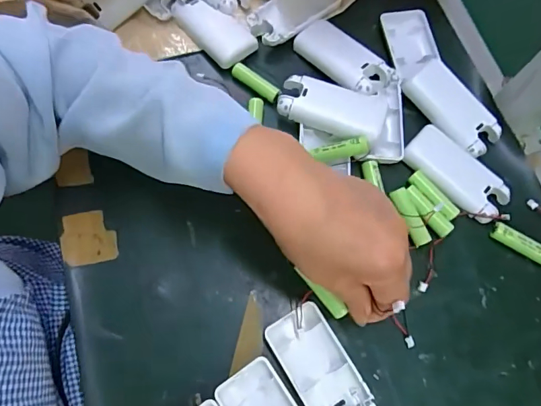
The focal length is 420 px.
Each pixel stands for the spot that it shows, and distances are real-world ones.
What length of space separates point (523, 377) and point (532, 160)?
186mm

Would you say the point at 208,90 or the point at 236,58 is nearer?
the point at 208,90

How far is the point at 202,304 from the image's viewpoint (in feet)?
1.10

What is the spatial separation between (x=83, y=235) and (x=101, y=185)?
0.149 ft

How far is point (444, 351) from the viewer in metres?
0.33

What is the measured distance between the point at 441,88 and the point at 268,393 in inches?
11.68

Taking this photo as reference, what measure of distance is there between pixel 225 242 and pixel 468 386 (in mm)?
219

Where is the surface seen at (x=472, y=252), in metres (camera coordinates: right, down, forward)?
(0.170, 0.041, 0.360)

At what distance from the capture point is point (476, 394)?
327 mm

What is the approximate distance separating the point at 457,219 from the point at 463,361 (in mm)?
113

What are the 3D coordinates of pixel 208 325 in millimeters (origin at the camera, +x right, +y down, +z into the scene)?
(-48, 95, 328)

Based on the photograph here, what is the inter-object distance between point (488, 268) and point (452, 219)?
1.93 inches

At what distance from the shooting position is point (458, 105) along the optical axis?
1.246 feet

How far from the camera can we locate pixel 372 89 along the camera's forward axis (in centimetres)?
38.6

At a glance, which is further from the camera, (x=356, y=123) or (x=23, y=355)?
(x=356, y=123)

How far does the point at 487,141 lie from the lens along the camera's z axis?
0.39 metres

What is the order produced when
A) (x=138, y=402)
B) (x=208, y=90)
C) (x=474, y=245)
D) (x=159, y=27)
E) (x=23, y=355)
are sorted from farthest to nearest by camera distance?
(x=159, y=27)
(x=474, y=245)
(x=138, y=402)
(x=208, y=90)
(x=23, y=355)

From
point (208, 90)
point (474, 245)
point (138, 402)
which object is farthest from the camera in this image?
point (474, 245)

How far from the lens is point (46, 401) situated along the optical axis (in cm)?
24.5

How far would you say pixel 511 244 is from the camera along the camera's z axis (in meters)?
0.36

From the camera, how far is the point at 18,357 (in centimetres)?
22.5

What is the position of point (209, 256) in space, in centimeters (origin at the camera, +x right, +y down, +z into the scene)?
(-5.1, 4.5, 35.2)

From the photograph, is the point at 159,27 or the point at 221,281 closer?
the point at 221,281
